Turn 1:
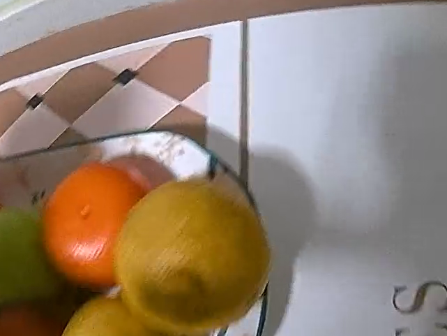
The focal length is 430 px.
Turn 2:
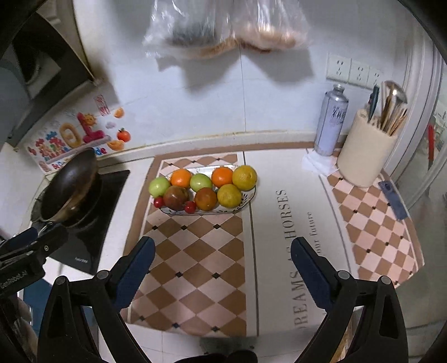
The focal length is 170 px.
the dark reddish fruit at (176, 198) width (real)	5 cm
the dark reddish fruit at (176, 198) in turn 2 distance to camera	40 cm
